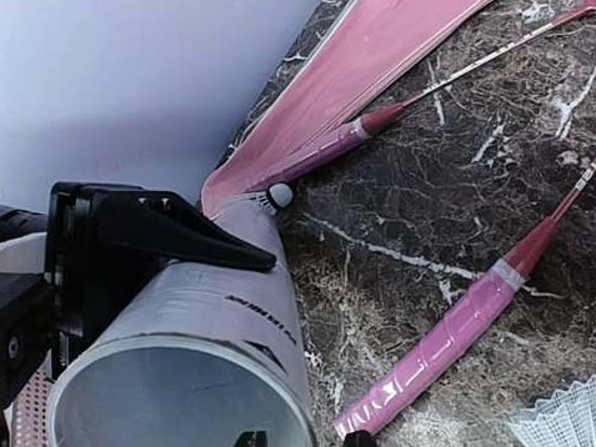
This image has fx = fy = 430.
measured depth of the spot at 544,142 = 275 mm
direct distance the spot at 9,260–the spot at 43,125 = 516 mm
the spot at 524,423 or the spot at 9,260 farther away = the spot at 524,423
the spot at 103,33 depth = 548 mm
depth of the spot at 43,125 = 555 mm
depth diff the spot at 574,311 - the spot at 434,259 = -94 mm
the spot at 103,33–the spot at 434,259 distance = 552 mm
